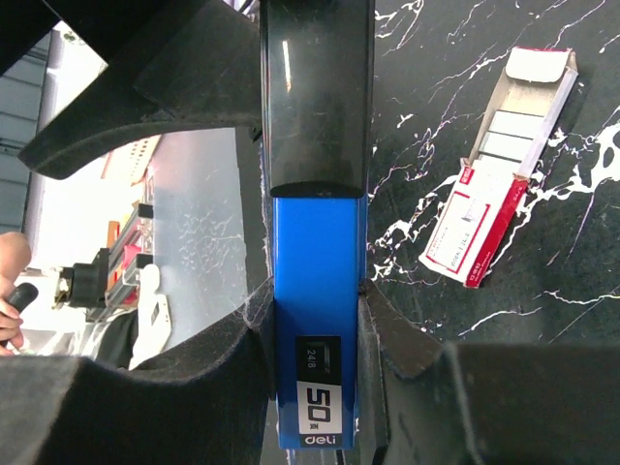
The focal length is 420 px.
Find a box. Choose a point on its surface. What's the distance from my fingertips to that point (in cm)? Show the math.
Where the fingertips would meet: at (318, 286), depth ≈ 14.9 cm
Box: at (538, 77), depth ≈ 22.3 cm
Ahead = object depth - fingertip depth = 22.3 - 14.9 = 7.4 cm
Right of the fingertips ≈ 11.3 cm
Down from the fingertips ≈ -10.3 cm
Straight-line distance = √(ahead² + right² + down²) = √(7.4² + 11.3² + (-10.3)²) = 17.0 cm
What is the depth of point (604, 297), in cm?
19.6
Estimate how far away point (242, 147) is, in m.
0.54
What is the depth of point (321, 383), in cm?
12.1
